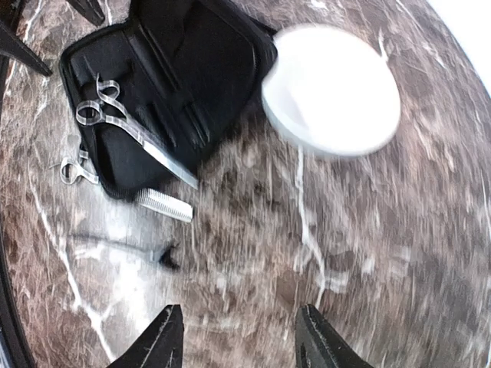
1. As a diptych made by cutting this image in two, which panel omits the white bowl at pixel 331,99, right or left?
left
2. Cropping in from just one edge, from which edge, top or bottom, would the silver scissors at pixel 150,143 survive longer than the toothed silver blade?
bottom
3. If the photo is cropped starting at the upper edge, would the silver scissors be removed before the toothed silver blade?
yes
